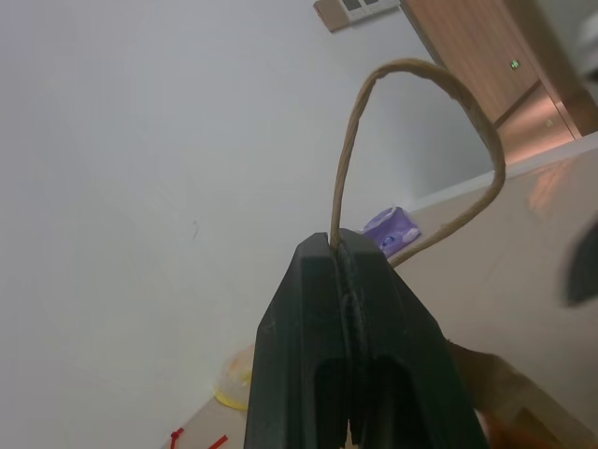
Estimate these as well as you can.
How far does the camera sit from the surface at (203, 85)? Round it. 31 inches
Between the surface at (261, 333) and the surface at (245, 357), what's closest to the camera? The surface at (261, 333)
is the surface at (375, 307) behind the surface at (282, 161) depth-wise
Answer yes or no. No
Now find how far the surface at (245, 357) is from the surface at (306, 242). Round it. 21 inches
